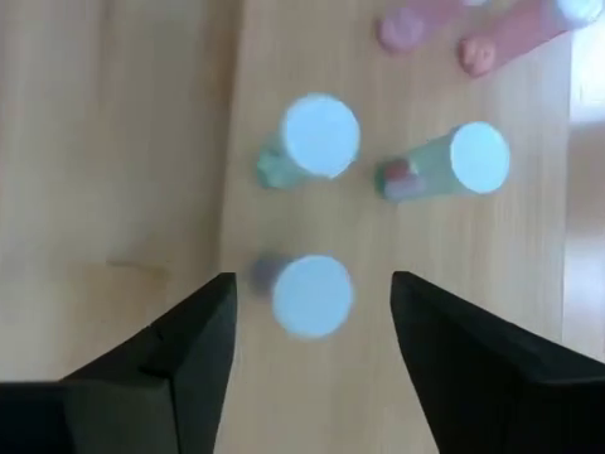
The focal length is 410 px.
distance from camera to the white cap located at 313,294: 0.131 meters
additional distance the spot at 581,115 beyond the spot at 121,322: 0.098 meters
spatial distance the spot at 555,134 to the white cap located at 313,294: 0.195 meters
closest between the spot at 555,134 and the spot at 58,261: the spot at 58,261
